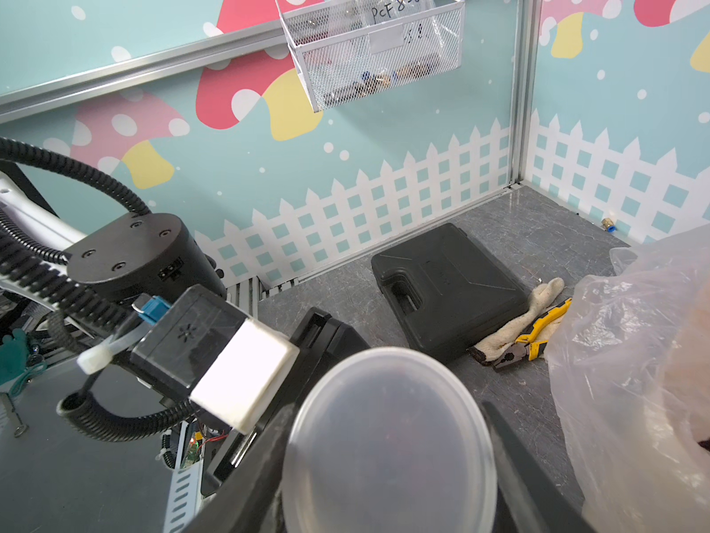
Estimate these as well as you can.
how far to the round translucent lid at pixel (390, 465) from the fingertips That's about 1.5 centimetres.
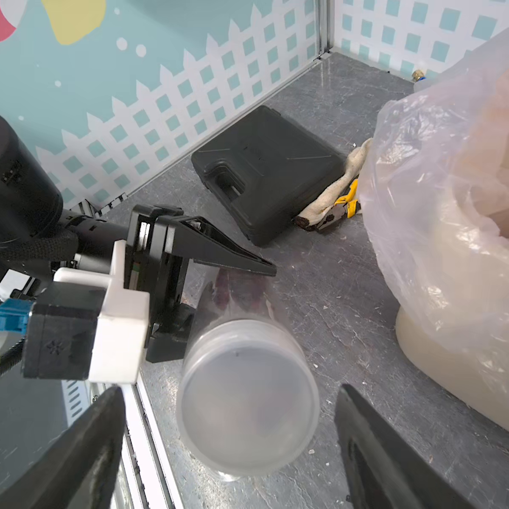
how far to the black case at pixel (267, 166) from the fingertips That's about 43.6 centimetres.
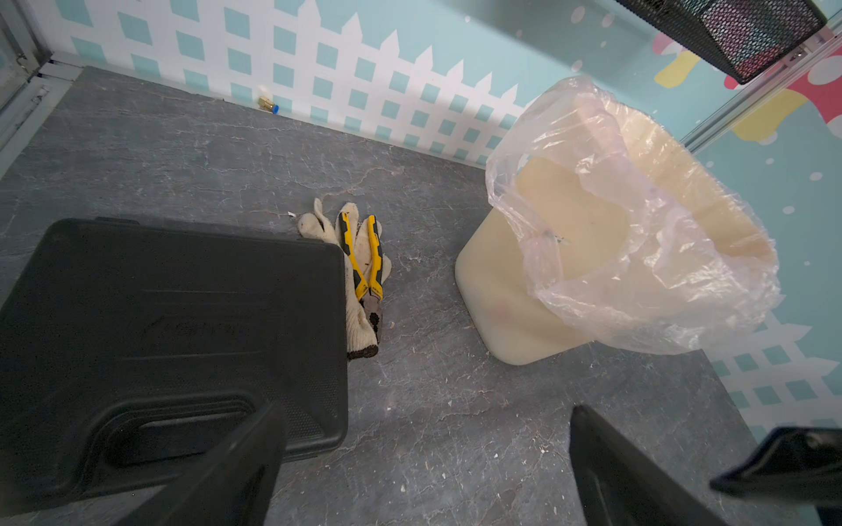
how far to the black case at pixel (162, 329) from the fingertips That's about 23.6 centimetres.
